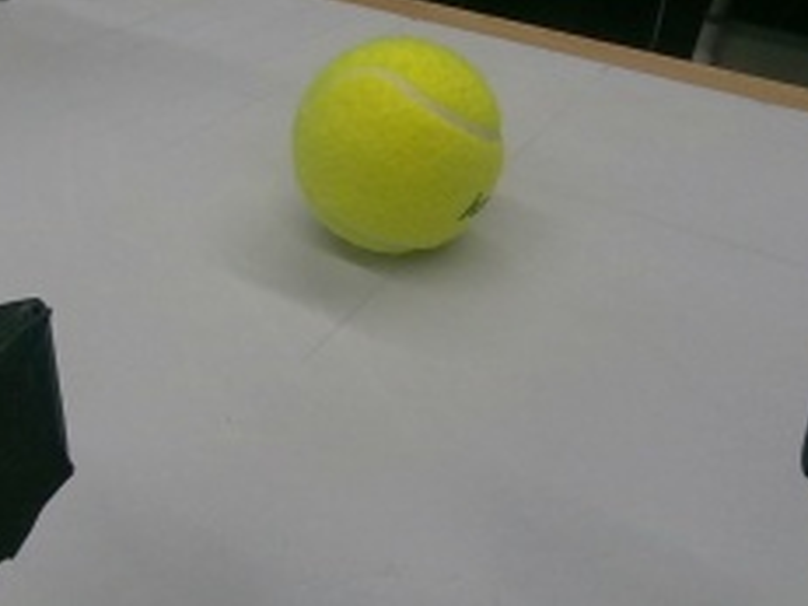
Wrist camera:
gripper opening for the tennis ball at [400, 148] - 6.1 cm
the tennis ball at [400, 148] depth (from camera) - 21.2 cm
